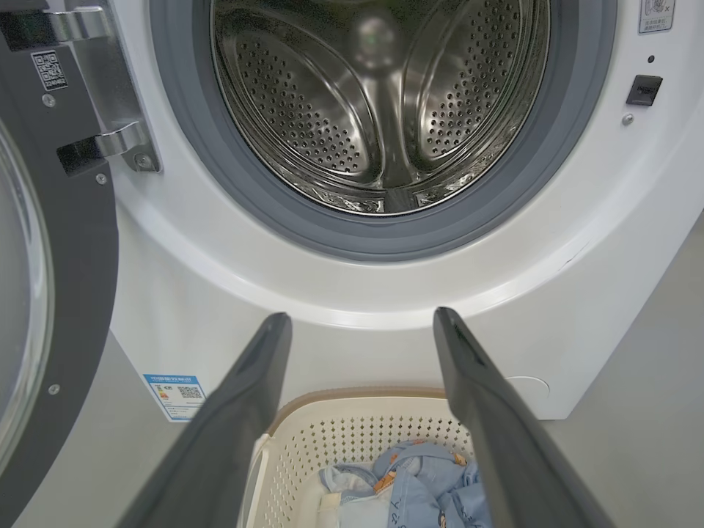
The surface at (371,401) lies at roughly 427 millimetres from the camera.
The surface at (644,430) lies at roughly 500 millimetres from the camera.
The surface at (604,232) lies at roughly 312 millimetres from the camera.
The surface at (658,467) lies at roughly 458 millimetres from the camera.
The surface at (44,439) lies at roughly 235 millimetres from the camera.
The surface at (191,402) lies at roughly 474 millimetres from the camera.
